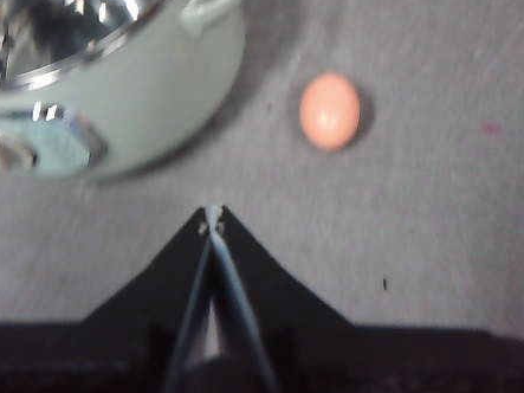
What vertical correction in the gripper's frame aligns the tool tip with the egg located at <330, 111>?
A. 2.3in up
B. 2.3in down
B.
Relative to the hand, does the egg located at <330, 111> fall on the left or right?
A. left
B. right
B.
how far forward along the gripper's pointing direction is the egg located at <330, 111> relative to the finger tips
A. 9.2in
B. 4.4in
A.
